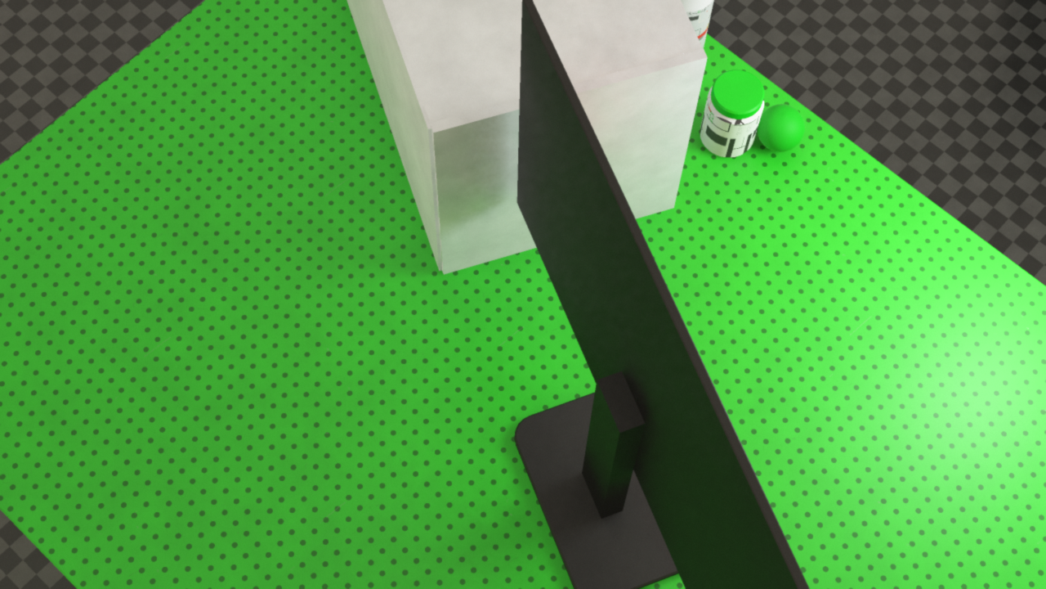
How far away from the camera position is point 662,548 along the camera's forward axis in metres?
1.607

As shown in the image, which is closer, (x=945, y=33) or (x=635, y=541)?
(x=635, y=541)

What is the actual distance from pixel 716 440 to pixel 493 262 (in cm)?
63.7

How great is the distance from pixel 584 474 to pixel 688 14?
55.5 cm

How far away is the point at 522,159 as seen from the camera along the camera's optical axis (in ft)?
5.004

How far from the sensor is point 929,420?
1683 millimetres

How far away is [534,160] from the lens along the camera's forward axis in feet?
4.834

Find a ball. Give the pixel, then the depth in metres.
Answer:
(780, 128), 1.780 metres

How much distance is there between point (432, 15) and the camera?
5.000ft

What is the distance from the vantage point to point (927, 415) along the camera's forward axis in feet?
5.530

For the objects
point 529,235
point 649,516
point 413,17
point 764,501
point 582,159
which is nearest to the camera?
point 764,501

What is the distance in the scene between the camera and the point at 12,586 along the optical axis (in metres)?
2.420

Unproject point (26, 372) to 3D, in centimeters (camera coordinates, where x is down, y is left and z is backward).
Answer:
(8.7, 55.4, -169.1)

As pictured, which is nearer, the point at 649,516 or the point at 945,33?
the point at 649,516

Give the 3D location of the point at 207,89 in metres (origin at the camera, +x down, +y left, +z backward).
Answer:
(-0.250, 0.385, -1.851)

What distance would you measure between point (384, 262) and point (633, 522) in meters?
0.419

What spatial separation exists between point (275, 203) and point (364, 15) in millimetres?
243

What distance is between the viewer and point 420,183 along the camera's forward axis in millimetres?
1679
